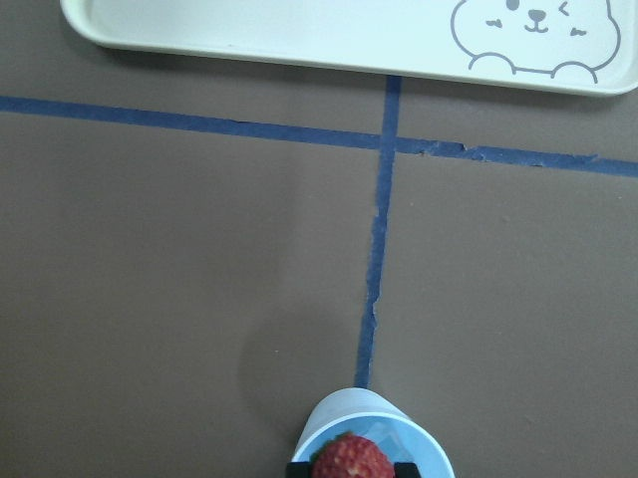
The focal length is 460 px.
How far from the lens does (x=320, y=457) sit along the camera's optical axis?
6.73 inches

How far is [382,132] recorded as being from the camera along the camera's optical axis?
29.9 cm

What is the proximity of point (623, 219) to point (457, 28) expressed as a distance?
0.17 metres

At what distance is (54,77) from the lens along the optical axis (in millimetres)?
295

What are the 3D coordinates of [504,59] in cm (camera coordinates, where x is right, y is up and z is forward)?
(12.1, 11.9, 30.2)

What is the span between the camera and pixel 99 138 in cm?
29.4

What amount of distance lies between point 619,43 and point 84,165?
0.36 meters

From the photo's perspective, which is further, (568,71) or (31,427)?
(568,71)

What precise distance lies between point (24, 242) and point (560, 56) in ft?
1.20

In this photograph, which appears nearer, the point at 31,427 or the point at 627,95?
the point at 31,427

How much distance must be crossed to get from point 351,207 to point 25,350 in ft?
0.72

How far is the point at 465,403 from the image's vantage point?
29.0 centimetres

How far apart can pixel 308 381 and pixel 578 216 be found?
203 mm

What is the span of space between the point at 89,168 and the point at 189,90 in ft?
0.27

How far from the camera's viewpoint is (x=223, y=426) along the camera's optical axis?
0.28m

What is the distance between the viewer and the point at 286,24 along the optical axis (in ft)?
0.98

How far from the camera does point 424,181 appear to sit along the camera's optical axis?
29.8 centimetres

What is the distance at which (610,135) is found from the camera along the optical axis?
302 millimetres

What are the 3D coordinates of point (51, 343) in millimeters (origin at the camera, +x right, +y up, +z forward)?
(-166, -63, 286)

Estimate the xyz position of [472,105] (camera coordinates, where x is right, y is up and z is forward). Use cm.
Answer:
(9.9, 8.9, 30.1)
